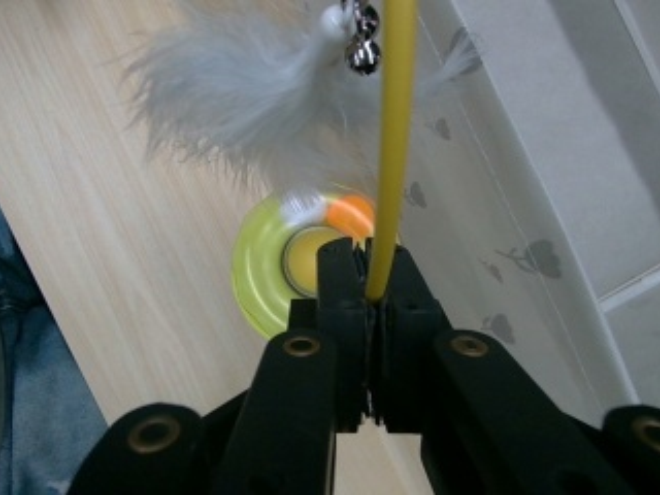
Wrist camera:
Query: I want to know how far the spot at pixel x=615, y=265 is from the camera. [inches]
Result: About 15.6 in.
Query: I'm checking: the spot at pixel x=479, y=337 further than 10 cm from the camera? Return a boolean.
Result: False
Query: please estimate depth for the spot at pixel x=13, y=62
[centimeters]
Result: About 34.6 cm.
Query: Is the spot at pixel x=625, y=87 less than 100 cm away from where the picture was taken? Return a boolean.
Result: True
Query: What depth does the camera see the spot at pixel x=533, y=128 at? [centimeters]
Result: About 39.2 cm.
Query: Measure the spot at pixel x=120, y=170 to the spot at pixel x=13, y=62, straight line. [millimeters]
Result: About 119 mm.
